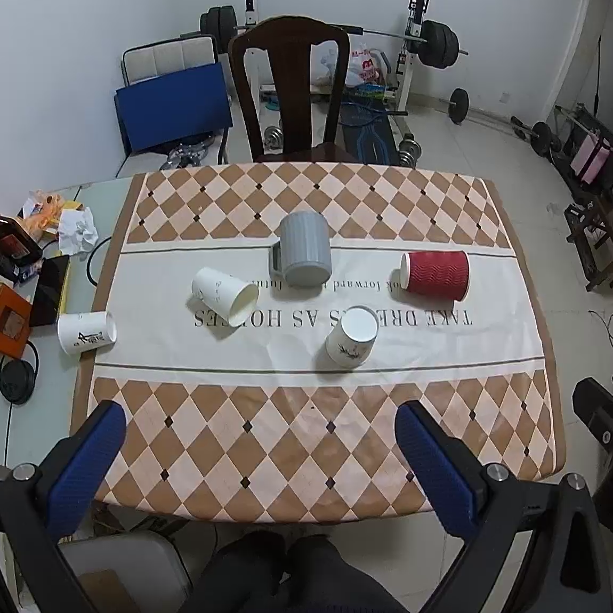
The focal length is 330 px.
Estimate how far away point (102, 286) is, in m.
0.571
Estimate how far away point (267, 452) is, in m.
0.431
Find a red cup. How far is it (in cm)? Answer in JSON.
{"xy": [437, 274], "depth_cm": 46.0}
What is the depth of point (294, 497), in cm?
39.8
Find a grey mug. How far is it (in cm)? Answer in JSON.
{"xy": [304, 257], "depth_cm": 47.4}
